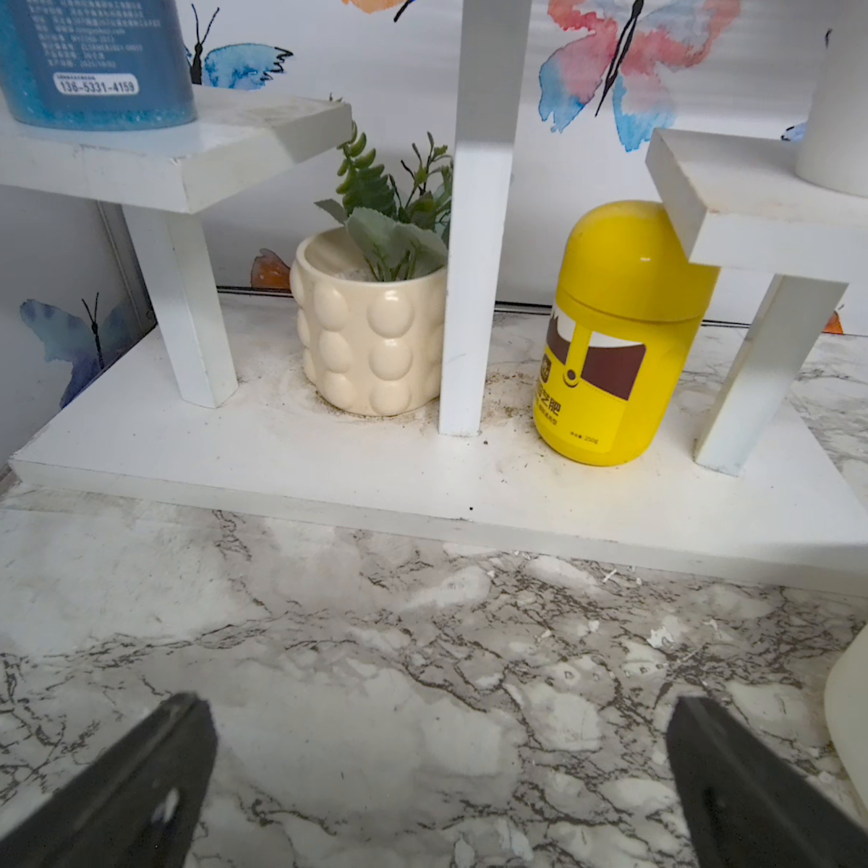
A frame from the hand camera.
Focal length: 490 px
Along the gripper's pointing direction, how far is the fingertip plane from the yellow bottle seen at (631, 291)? 0.158 m more.
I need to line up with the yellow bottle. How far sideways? About 0.086 m right, I think.
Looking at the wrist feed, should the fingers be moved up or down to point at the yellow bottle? Shift up, then it points at the yellow bottle.
